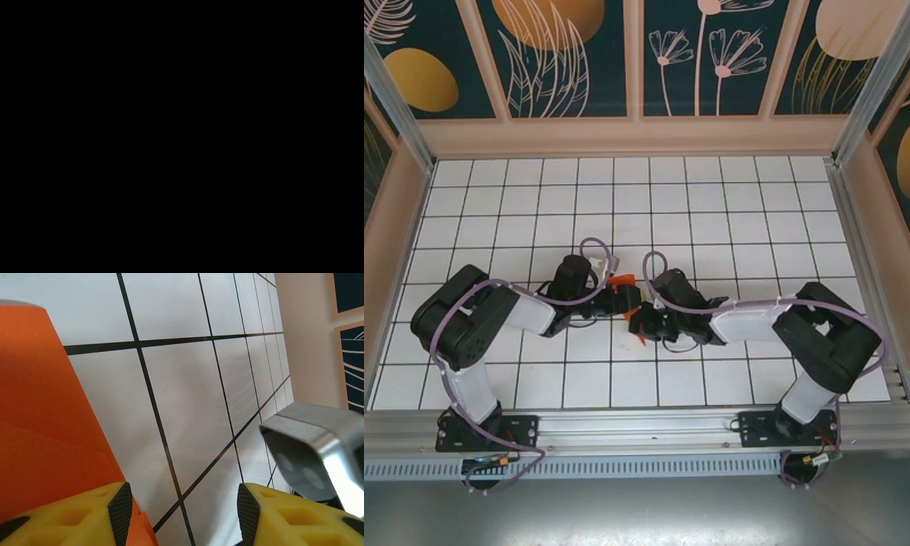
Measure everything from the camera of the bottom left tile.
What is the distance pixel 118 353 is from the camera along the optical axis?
0.375 ft

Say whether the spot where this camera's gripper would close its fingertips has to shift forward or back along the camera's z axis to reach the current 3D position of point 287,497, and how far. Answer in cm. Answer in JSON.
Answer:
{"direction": "back", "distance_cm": 1.9}

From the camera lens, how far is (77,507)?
0.07 m

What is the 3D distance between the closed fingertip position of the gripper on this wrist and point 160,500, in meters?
0.04

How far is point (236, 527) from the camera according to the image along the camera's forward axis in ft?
0.69

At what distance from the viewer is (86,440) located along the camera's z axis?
0.10 m

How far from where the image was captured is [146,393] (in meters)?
0.13

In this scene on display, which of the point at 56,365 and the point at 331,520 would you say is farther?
the point at 56,365

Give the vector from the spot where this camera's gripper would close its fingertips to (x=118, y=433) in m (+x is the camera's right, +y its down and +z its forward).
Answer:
(-0.032, -0.023, 0.016)

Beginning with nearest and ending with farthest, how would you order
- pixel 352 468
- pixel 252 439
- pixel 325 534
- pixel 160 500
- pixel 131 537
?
pixel 325 534 < pixel 352 468 < pixel 131 537 < pixel 160 500 < pixel 252 439

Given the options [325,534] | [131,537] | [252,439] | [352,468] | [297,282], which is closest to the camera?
[325,534]

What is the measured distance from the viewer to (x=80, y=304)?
9.9 cm

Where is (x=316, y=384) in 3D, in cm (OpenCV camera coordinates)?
(35.1, -6.7, 57.5)

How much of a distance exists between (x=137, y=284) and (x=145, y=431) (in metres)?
0.09

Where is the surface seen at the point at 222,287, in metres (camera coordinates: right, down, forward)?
(0.044, -0.131, 0.237)

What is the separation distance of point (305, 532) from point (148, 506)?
0.08 meters

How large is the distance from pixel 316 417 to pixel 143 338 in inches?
3.84

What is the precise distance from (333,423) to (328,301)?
0.58 metres

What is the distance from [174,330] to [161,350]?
0.077ft

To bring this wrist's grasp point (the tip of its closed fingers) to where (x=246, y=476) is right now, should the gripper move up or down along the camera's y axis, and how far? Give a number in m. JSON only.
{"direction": "down", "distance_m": 0.037}

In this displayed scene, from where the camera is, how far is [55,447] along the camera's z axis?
0.08m

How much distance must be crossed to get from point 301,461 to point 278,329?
45.2cm

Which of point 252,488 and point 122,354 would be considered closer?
point 252,488

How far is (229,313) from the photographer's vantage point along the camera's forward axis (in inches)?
9.72

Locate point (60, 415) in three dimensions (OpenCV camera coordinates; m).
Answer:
(-0.047, 0.002, 0.086)

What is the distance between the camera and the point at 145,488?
121mm

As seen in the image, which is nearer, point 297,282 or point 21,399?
point 21,399
